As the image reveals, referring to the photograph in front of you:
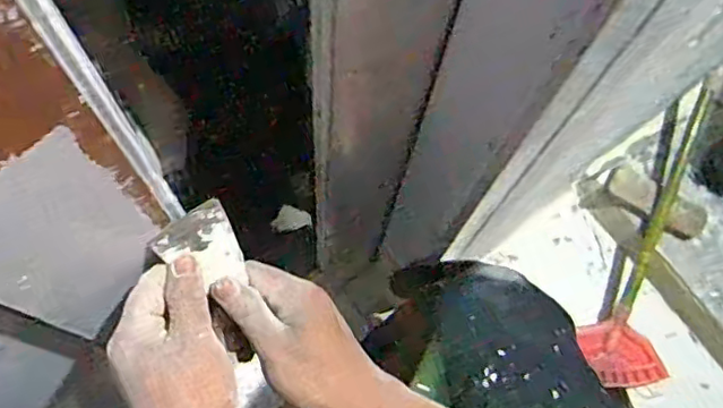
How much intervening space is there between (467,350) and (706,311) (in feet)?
2.26

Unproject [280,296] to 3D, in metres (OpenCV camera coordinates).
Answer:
(-0.052, 0.060, 0.425)

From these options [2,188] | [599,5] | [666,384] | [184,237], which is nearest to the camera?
[599,5]

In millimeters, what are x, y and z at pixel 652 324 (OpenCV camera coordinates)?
(459, 195, 1074)

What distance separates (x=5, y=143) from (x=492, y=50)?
275mm

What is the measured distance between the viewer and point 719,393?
102.0 cm

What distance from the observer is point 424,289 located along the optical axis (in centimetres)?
52.4

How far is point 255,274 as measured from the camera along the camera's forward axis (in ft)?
1.42

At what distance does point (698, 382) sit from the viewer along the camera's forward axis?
1.02 meters

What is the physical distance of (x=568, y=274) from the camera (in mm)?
1077

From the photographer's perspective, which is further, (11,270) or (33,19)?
(11,270)

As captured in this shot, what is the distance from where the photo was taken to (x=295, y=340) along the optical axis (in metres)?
0.41

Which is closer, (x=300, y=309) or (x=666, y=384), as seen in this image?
(x=300, y=309)

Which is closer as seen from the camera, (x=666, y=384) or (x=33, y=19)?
(x=33, y=19)

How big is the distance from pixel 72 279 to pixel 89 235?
0.112 feet

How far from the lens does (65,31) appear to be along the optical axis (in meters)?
0.22

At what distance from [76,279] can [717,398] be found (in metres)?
0.95

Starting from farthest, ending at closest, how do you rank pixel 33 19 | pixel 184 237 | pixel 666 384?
pixel 666 384
pixel 184 237
pixel 33 19

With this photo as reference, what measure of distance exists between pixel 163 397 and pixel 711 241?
920 millimetres

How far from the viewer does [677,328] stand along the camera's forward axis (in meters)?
1.05

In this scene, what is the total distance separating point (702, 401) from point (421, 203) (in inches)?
25.88

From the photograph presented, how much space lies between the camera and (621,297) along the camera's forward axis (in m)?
1.01

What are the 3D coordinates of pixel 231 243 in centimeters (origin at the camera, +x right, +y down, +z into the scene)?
(-8.1, 2.6, 41.4)
